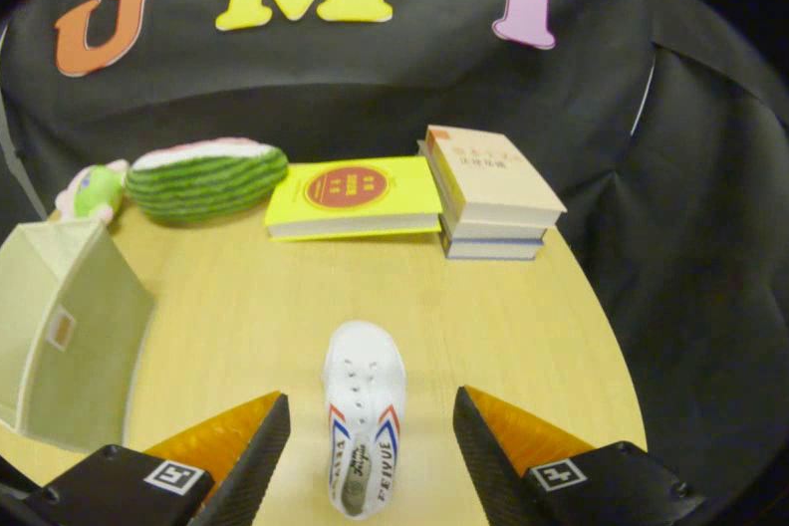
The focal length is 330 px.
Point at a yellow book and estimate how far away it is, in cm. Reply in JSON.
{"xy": [358, 197], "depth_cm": 50.1}
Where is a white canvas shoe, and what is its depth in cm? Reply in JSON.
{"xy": [363, 374], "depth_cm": 30.6}
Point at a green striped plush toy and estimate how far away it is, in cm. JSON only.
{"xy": [194, 182], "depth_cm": 43.5}
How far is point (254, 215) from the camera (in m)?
0.54
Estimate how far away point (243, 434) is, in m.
0.10
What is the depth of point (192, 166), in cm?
42.5
